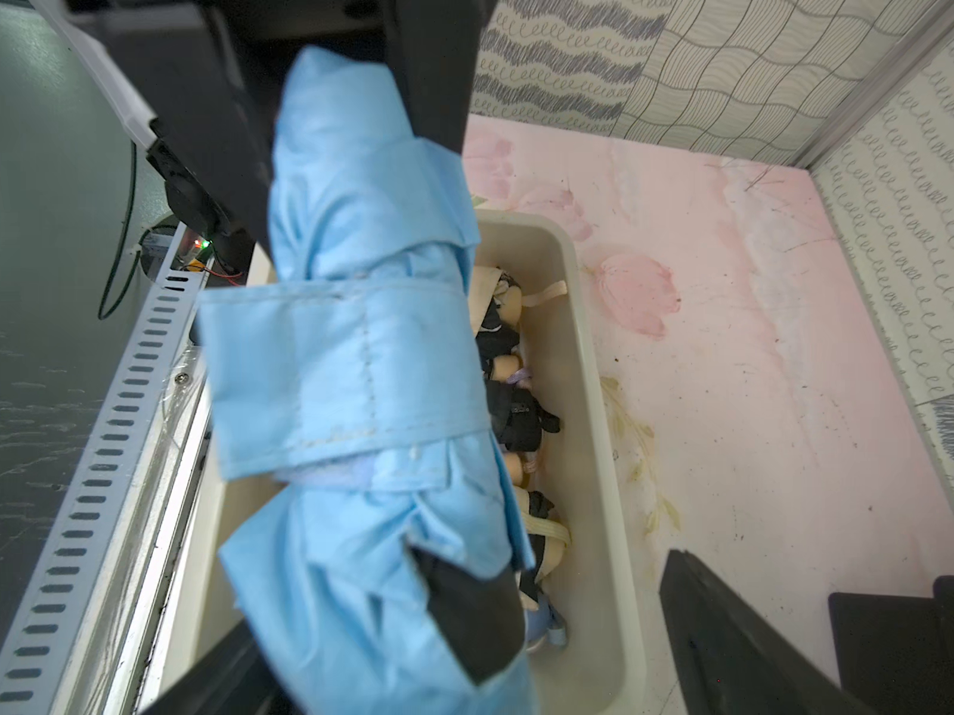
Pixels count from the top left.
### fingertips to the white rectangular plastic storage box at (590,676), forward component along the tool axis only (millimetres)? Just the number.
55

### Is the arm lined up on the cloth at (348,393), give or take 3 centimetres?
no

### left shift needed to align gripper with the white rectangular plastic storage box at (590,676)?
no

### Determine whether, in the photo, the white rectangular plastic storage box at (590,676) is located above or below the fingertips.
below

